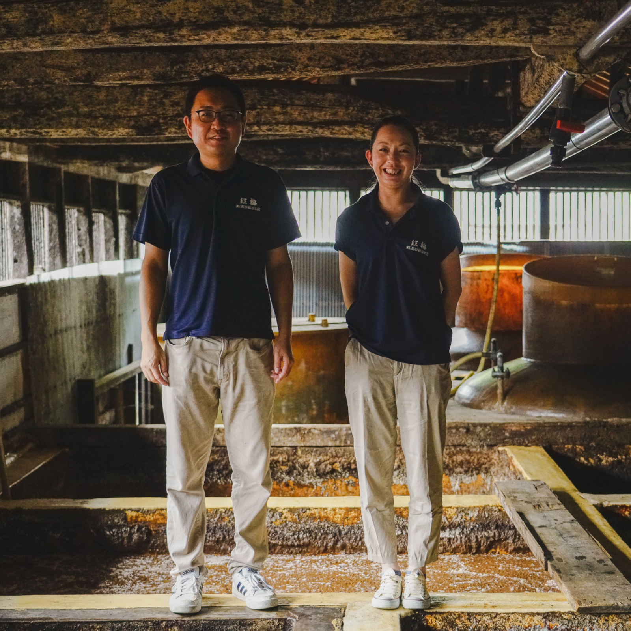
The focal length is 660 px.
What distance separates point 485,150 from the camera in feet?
19.5

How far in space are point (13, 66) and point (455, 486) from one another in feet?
14.8

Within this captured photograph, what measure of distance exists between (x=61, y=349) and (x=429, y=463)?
617 cm

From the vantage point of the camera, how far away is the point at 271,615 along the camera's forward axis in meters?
2.62

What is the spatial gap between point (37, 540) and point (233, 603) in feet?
7.30

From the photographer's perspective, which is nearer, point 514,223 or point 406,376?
point 406,376

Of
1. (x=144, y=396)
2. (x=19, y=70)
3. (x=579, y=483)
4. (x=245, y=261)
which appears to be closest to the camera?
(x=245, y=261)

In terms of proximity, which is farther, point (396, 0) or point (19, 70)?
point (19, 70)

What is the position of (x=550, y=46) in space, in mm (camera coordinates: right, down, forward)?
(1122, -1284, 3176)

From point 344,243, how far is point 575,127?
1.61m

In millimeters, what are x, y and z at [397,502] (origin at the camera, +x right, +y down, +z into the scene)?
(521, 1188, 4230)

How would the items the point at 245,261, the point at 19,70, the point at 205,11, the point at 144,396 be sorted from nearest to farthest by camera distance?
the point at 245,261
the point at 205,11
the point at 19,70
the point at 144,396

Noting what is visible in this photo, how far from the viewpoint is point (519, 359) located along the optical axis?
6.12 m

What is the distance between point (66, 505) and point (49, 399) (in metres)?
3.30

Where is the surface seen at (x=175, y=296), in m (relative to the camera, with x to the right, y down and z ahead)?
(-0.53, -0.07, 2.54)

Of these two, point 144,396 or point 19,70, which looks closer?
point 19,70

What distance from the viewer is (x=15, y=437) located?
5.82m

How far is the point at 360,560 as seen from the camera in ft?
14.3

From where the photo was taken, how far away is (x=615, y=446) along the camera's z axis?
5.33m

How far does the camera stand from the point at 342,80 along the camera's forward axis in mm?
6539

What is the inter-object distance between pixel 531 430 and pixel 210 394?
3.62 m

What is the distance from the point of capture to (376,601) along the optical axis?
2656 mm

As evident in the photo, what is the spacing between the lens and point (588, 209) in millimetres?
12250
